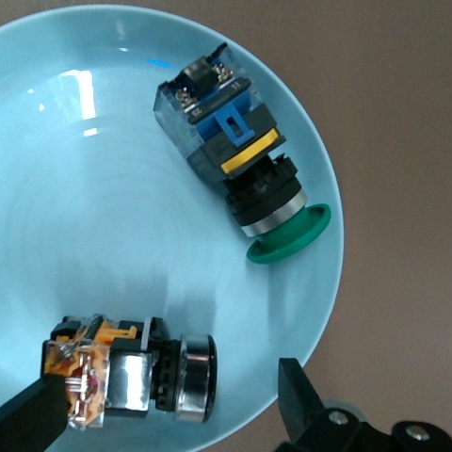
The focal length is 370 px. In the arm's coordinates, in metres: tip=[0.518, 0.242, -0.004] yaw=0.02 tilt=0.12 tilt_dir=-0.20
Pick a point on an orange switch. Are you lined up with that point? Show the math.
Orange switch: at (126, 371)
Spot straight below the gripper: (173, 368)
Offset right in the image ≈ -0.018 m
Offset up in the image ≈ 0.016 m
Image right, in the arm's axes = (cos(yaw), sin(yaw)) = (cos(0.02), sin(0.02)) = (1.000, 0.020)
Image up, in the arm's axes = (-sin(yaw), cos(yaw)) = (-0.020, 1.000)
Move = offset right * image right + offset up * image up = -0.018 * (1.000, 0.020) + 0.016 * (-0.020, 1.000) = (-0.018, 0.016) m
New position = tip + move = (0.518, 0.242) + (-0.018, 0.016) = (0.500, 0.258) m
Distance to move = sqrt((-0.018)^2 + 0.016^2) = 0.024 m
Lined up (within 0.02 m)? 0.024 >= 0.02, so no
